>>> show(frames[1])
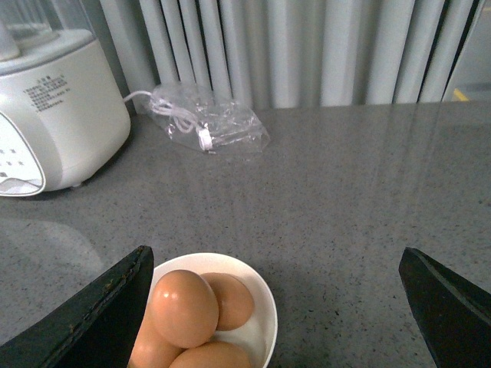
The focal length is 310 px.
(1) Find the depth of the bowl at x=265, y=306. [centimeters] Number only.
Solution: 22.3
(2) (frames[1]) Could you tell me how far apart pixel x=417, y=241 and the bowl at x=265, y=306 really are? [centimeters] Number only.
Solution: 17.9
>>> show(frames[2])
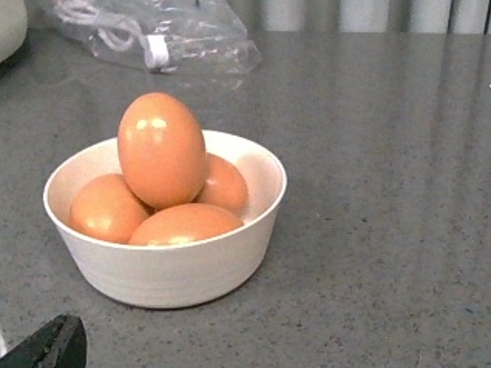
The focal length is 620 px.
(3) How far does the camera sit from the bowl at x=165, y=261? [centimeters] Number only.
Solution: 26.5
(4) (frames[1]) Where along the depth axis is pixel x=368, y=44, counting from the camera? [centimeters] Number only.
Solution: 51.6
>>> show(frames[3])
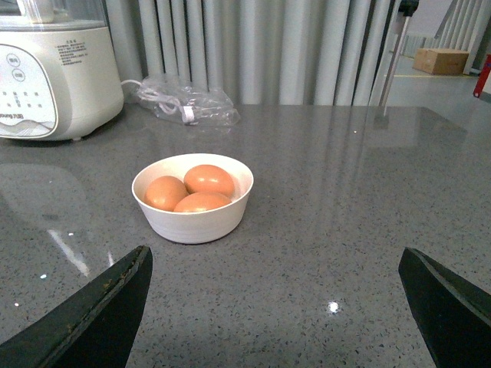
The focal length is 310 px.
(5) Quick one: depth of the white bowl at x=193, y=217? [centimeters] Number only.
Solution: 25.9
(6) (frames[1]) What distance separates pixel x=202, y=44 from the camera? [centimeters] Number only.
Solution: 52.5
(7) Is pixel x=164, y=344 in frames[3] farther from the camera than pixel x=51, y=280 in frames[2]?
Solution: No
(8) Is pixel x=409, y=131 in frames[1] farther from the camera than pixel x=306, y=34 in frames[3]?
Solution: No
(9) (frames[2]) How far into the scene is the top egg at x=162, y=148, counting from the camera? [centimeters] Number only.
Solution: 29.2
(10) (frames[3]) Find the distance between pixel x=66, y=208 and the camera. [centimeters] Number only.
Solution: 34.3
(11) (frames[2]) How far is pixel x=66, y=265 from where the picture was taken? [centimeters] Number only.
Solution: 32.9
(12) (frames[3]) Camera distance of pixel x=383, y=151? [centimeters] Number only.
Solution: 49.1
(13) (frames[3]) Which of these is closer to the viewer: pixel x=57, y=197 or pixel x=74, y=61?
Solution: pixel x=57, y=197
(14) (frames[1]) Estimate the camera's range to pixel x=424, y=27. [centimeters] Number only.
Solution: 47.0
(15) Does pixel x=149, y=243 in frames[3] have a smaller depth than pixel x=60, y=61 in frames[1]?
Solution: Yes
